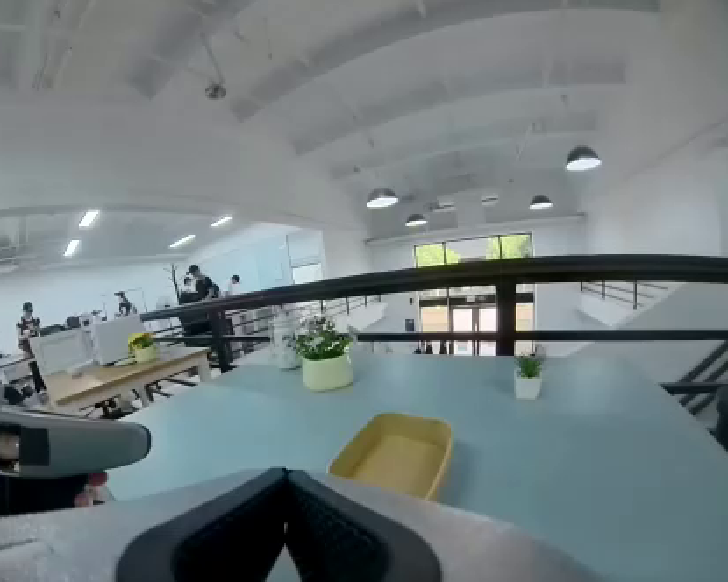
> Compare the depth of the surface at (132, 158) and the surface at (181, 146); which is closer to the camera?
the surface at (132, 158)
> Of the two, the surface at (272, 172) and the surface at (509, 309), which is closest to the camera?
the surface at (509, 309)
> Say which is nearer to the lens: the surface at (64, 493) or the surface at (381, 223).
the surface at (64, 493)
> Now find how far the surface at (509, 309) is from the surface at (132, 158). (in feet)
11.2 feet
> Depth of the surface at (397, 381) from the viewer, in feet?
2.1 feet
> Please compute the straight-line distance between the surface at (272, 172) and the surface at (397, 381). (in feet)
14.7 feet
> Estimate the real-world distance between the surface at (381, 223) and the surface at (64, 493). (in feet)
24.1 feet
